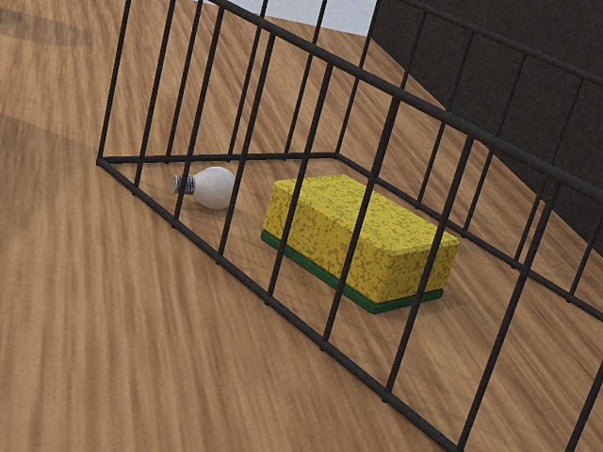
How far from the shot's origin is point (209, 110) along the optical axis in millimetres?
813

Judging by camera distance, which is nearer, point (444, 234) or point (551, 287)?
point (444, 234)

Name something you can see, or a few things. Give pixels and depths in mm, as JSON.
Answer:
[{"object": "bulb", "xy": [207, 186], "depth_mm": 607}]

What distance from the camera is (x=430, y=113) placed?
427 millimetres

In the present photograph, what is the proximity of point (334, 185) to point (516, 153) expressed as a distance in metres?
0.216

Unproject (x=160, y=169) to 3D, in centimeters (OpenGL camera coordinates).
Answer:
(-9.3, 3.8, -66.4)

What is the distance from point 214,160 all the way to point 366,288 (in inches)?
7.92

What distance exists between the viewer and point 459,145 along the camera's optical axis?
0.905 m

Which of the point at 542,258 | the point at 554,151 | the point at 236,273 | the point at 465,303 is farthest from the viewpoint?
the point at 542,258

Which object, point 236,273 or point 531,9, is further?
point 531,9

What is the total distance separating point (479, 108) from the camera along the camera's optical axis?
94.8cm

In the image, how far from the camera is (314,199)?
0.571 meters

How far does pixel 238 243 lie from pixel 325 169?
7.13 inches

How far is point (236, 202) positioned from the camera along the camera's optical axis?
2.108 ft

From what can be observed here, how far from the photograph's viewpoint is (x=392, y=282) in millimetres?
538

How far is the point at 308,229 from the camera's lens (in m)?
0.568

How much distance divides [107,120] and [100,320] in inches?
7.91

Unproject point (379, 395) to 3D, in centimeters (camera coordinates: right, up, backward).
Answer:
(3.6, -7.8, -46.2)
